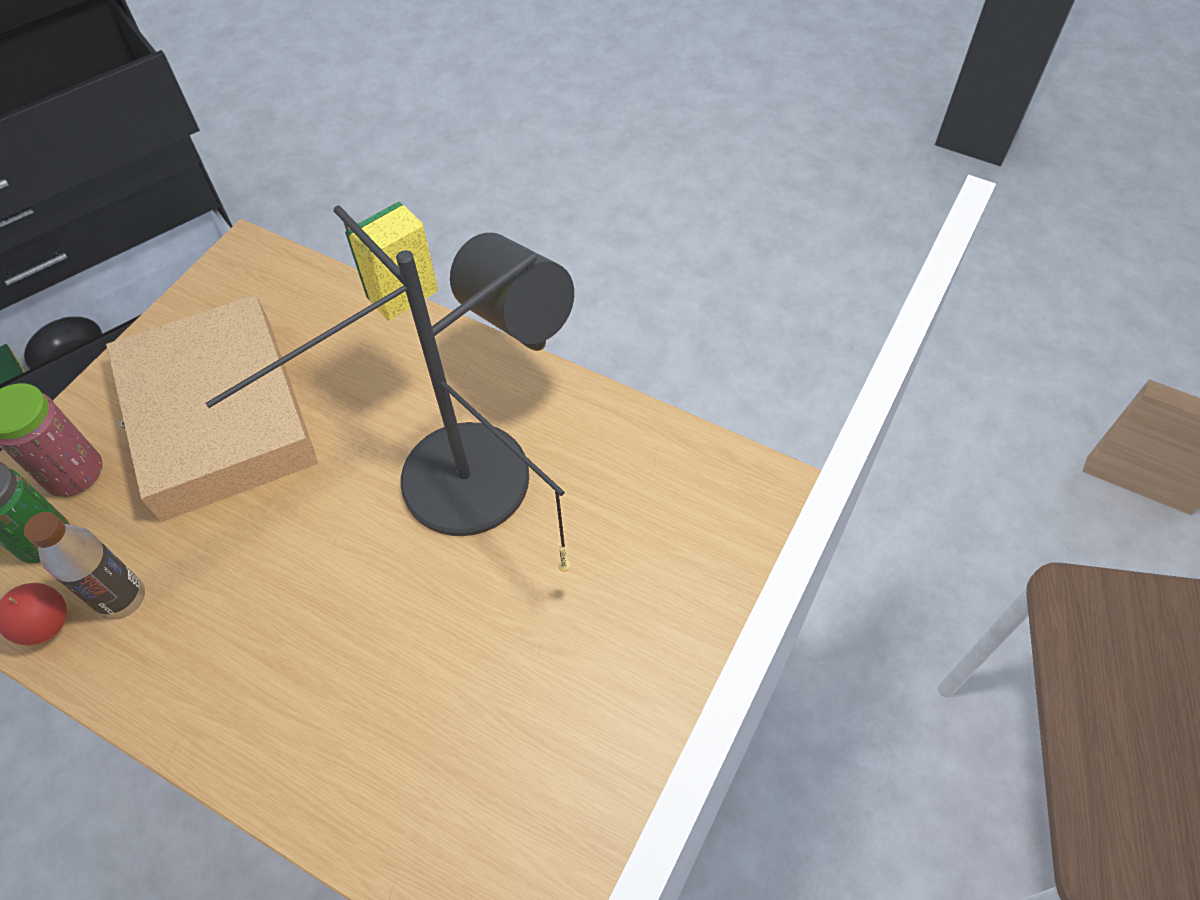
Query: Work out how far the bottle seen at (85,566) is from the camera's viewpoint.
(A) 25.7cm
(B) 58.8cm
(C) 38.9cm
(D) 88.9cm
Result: D
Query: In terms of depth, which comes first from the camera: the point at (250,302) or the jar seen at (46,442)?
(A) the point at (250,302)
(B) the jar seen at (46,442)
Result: B
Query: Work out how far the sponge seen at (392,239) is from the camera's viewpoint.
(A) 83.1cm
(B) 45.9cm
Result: A
